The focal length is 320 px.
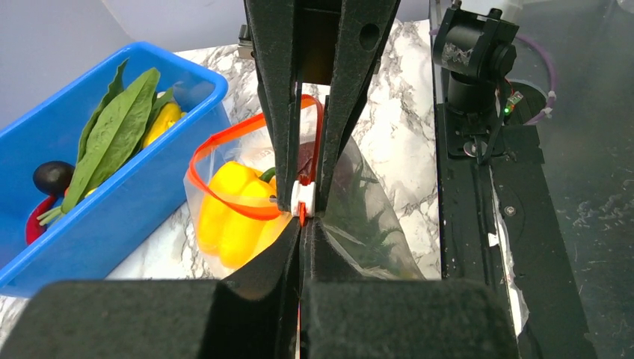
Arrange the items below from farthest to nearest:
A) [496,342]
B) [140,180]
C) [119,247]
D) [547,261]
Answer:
1. [119,247]
2. [140,180]
3. [547,261]
4. [496,342]

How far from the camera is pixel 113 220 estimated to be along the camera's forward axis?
0.412 m

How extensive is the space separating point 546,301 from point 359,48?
33.1 cm

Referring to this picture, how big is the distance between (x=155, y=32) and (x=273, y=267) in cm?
92.5

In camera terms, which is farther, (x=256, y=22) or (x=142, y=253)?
(x=142, y=253)

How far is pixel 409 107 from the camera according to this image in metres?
0.514

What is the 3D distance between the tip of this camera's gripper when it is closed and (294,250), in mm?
46

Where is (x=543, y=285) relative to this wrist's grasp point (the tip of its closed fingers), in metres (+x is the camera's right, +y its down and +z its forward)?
(0.235, 0.085, 0.177)

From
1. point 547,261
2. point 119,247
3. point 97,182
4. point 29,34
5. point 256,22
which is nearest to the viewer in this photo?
point 256,22

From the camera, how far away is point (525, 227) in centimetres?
36.2

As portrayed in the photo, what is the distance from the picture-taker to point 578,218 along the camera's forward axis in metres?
0.356

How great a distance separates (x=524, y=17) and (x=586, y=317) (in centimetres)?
51.3

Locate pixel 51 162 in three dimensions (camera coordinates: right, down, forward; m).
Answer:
(-0.454, -0.036, 0.541)

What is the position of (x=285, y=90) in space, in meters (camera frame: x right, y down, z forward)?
(-0.014, -0.037, 0.130)

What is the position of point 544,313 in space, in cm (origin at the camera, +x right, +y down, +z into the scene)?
(21.9, 12.6, 31.2)

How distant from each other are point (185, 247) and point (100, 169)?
18.4cm

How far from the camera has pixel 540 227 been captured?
35.9 cm

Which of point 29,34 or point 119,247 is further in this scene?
point 29,34

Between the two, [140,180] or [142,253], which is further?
[142,253]

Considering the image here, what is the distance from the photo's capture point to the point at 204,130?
17.83 inches

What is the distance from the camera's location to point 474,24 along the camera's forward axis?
0.360 m

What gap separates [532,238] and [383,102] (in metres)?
0.294

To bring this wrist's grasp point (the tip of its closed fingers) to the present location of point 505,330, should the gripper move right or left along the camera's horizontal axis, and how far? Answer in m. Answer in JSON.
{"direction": "right", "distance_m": 0.025}

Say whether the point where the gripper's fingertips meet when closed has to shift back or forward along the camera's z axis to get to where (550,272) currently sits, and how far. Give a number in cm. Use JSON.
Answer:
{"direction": "forward", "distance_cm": 18.2}

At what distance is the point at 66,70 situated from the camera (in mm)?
687

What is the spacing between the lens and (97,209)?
385 millimetres

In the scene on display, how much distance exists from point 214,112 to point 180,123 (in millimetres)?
54
